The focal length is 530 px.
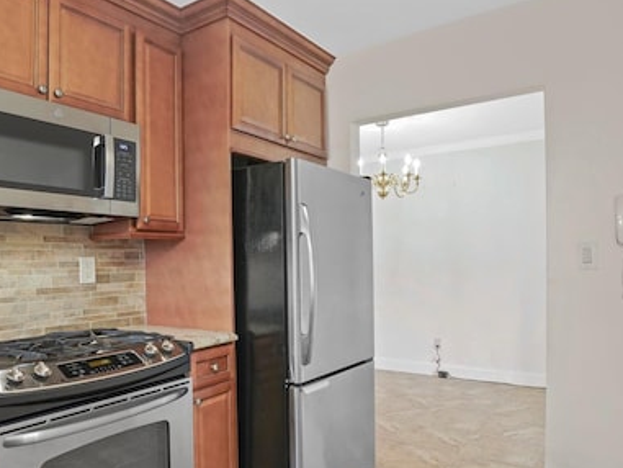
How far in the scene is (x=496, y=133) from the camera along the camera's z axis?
203 inches

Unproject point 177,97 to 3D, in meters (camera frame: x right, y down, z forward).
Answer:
(-0.65, -0.65, 2.55)

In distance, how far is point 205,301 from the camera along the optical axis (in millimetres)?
2500

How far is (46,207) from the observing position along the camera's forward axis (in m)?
1.93

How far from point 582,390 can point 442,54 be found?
1817 millimetres

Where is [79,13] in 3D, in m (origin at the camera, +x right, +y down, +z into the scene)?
(-0.94, -0.89, 2.15)

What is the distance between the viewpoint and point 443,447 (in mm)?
3439

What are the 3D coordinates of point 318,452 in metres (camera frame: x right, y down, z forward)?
(0.03, 1.00, 2.39)

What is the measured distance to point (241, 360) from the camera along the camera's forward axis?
2.46 m

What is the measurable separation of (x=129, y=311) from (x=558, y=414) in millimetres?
2146

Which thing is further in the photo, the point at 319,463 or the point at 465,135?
the point at 465,135

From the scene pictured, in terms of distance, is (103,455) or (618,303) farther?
(618,303)

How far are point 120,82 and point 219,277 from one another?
3.14 feet

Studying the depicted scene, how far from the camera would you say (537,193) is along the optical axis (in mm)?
5117

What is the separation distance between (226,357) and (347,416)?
2.32 feet

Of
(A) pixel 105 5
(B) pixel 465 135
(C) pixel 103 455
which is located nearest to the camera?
(C) pixel 103 455

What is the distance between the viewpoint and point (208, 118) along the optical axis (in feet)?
8.21

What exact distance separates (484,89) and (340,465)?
2.01m

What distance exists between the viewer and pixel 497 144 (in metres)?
5.33

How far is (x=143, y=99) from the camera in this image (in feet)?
7.81

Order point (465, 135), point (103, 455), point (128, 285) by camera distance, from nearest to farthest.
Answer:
point (103, 455) < point (128, 285) < point (465, 135)

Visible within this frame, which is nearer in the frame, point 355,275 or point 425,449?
point 355,275

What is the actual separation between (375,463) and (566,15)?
2.48 meters
